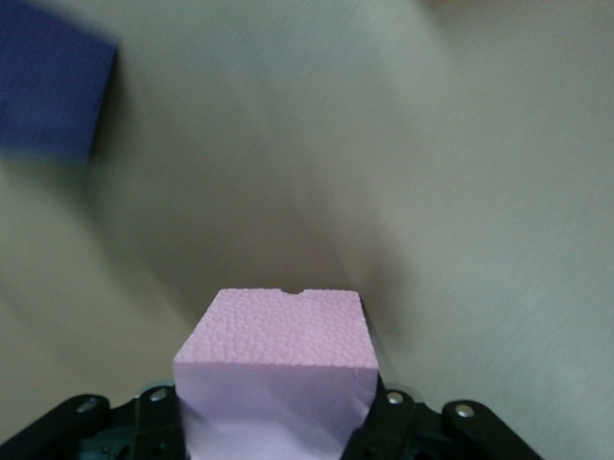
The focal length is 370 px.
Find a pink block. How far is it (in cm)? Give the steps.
Pixel: (275, 368)
Opposite edges: (175, 374), (377, 374)
Size in the image = 377 - 175 = 202 px
True size: about 5.9 cm
Depth = focal length * true size / size in the image = 370 * 5.9 / 202 = 10.8 cm
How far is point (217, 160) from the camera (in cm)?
16.8
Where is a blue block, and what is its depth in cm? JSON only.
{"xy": [56, 64], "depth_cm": 14.6}
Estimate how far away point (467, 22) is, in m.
0.141
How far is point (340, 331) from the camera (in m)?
0.126
